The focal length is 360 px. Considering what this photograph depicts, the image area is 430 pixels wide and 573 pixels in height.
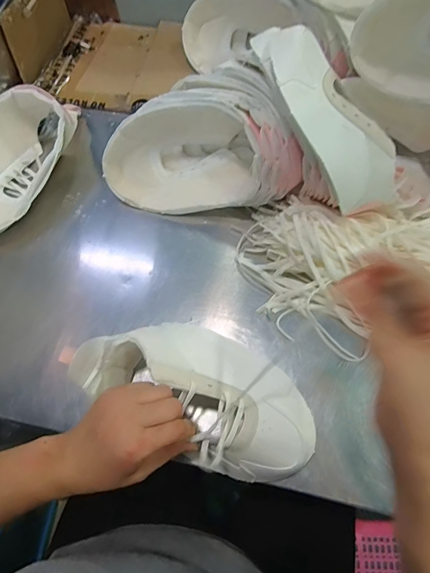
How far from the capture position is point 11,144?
53.6 centimetres

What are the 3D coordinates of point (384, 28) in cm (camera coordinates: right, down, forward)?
(19.1, -29.1, 40.3)

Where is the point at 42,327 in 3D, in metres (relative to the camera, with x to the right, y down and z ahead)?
(-0.218, 0.052, 0.450)

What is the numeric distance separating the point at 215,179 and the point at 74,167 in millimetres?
251

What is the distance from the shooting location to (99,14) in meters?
0.688

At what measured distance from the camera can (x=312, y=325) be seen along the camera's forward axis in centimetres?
43.0

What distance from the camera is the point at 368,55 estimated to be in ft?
1.384

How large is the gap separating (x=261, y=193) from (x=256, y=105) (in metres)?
0.102

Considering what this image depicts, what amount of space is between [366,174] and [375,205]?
0.059 m

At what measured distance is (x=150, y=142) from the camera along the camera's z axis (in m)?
0.502

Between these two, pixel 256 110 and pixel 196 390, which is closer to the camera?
pixel 196 390

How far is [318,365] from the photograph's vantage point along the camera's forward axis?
1.359ft

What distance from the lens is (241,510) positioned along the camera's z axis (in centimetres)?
54.2

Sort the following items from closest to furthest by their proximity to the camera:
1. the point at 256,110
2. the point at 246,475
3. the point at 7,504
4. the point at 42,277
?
the point at 7,504 < the point at 246,475 < the point at 256,110 < the point at 42,277

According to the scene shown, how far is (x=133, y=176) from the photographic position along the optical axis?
0.518m

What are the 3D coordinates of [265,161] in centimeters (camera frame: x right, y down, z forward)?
(6.1, -15.1, 43.0)

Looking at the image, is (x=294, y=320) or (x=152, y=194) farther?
(x=152, y=194)

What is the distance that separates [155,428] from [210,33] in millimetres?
621

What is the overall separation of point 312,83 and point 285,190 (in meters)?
0.125

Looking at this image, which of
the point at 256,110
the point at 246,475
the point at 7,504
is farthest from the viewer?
the point at 256,110

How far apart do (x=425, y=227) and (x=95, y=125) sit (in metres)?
0.530

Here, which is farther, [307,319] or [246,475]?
[307,319]

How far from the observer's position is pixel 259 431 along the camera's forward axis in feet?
1.133
